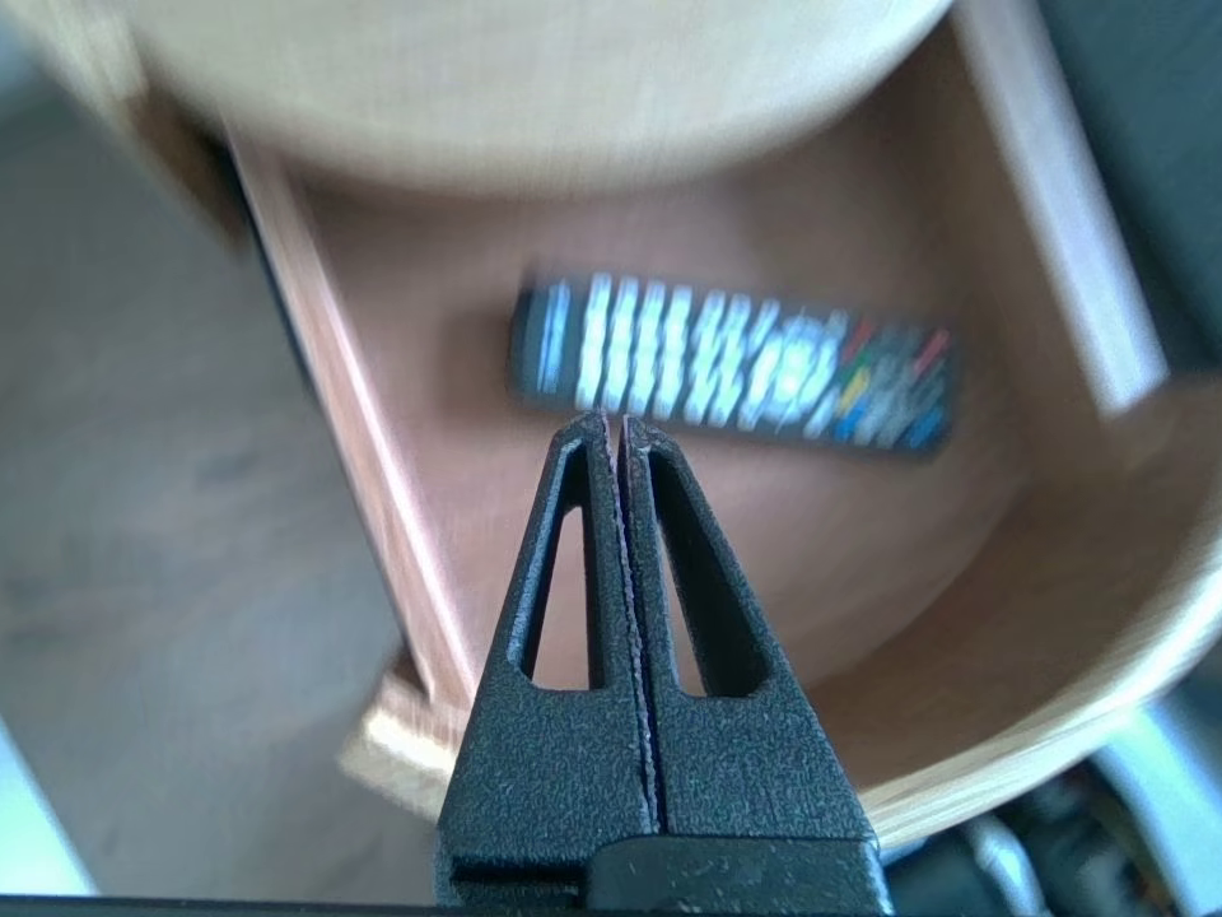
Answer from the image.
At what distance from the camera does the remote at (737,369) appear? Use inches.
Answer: The remote at (737,369) lies at roughly 13.2 inches from the camera.
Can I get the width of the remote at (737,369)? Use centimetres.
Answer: The remote at (737,369) measures 5.6 centimetres across.
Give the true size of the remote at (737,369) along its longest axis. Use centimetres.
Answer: The physical length of the remote at (737,369) comes to roughly 18.7 centimetres.
